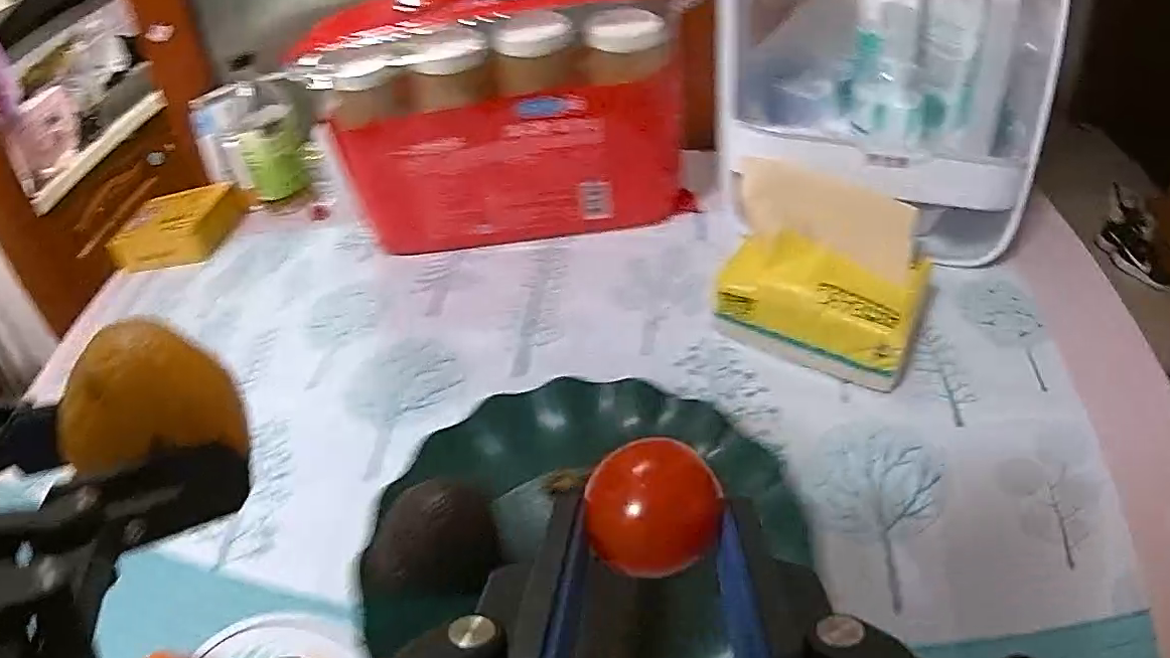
**How far apart, point to point, are the white plate at pixel (260, 639) and the yellow tissue pack at pixel (791, 299) (inches)?**
15.5 inches

**How long is it, the yellow tissue pack at pixel (791, 299) (inches)?**
5.2 inches

**Measured side to side, is the yellow tissue pack at pixel (791, 299) larger than 2 inches?**
Yes

